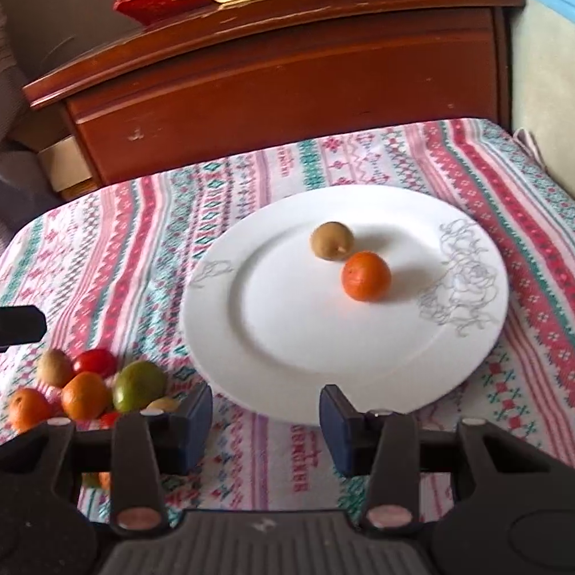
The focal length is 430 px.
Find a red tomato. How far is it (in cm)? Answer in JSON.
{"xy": [99, 362], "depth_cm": 26.2}
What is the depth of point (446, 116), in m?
0.372
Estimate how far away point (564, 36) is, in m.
0.225
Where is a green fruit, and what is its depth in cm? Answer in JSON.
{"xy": [140, 382], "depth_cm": 23.1}
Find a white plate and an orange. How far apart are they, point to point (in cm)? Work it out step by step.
White plate: at (274, 328), depth ≈ 25.6 cm
Orange: at (366, 274), depth ≈ 24.2 cm
Gap across the image ≈ 6.2 cm
Depth gap = 25.6 − 24.2 = 1.4 cm
Total distance = √(gap across the image² + depth gap²) = √(6.2² + 1.4²) = 6.4 cm
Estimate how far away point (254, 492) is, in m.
0.186
